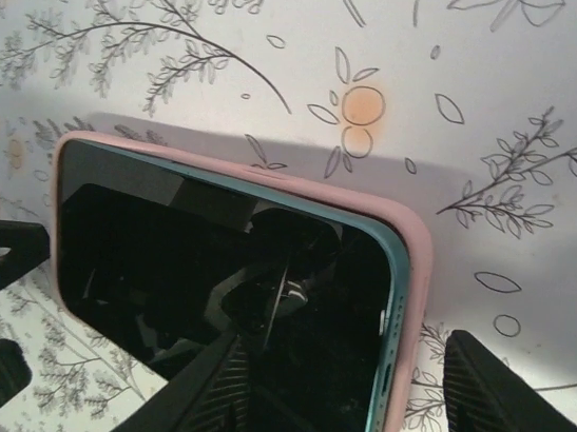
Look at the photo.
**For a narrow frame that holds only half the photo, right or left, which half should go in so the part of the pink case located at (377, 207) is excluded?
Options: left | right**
left

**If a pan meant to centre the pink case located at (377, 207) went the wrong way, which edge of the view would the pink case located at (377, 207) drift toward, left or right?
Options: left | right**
right

